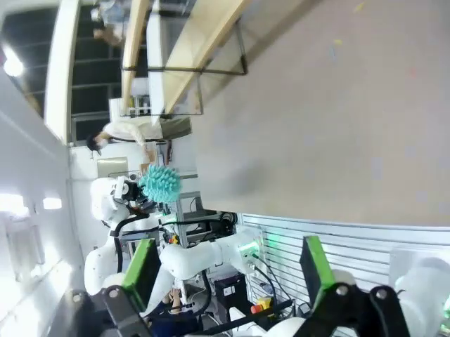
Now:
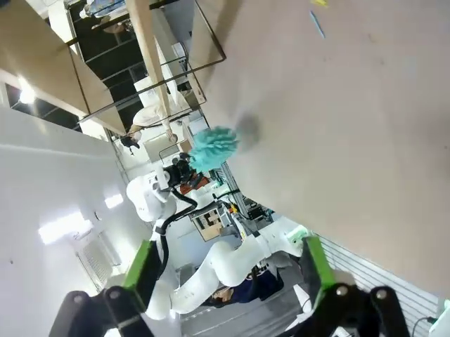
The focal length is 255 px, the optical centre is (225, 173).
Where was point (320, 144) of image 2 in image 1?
[312, 130]
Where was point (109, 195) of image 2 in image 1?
[50, 196]
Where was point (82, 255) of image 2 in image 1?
[12, 239]
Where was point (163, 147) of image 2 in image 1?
[113, 171]
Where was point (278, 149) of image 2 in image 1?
[270, 144]
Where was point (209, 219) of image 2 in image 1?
hidden
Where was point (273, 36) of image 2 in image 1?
[299, 58]
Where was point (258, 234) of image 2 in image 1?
[214, 240]
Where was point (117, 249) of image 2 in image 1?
[44, 250]
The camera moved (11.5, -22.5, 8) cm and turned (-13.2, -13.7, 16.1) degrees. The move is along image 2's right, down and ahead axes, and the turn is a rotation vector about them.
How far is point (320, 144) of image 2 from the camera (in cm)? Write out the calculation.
Same point in image 1: (312, 130)
Lens distortion: too large to triangulate
Depth ≈ 34.8 cm
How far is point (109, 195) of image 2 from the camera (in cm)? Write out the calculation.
Same point in image 1: (50, 196)
Lens distortion: too large to triangulate
Depth ≈ 411.7 cm
